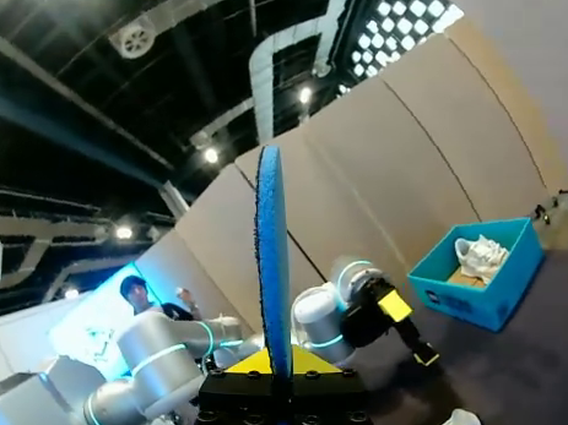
Which is further off, the spot at (503, 205) or the spot at (173, 124)? Reply in plain English. The farther one is the spot at (173, 124).
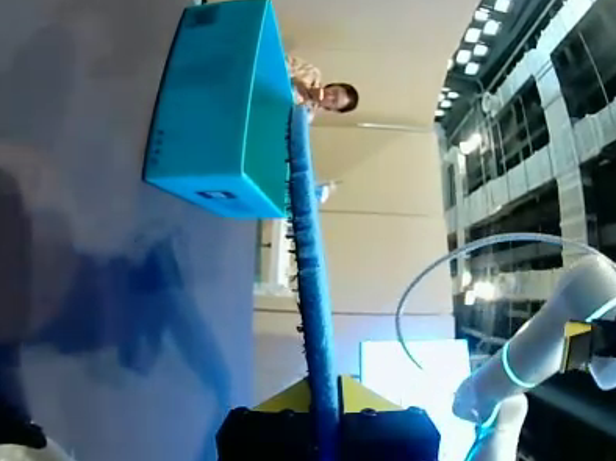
Which is further off, the spot at (360, 75) or the spot at (496, 28)? Reply in plain English. The farther one is the spot at (496, 28).
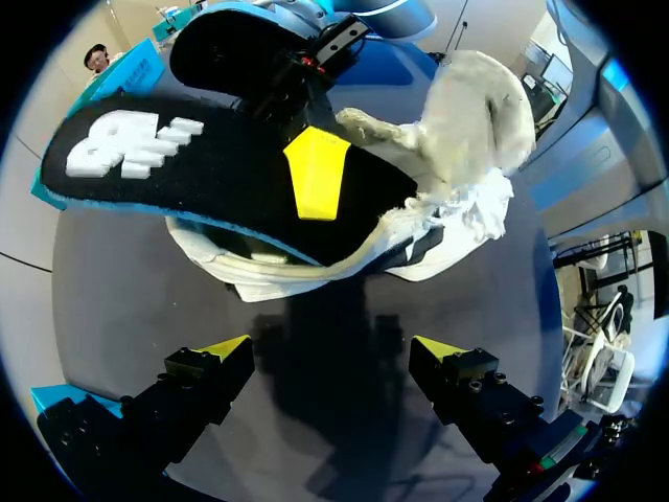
Which is further off, the spot at (392, 291) or the spot at (378, 69)? Reply in plain English. The farther one is the spot at (378, 69).
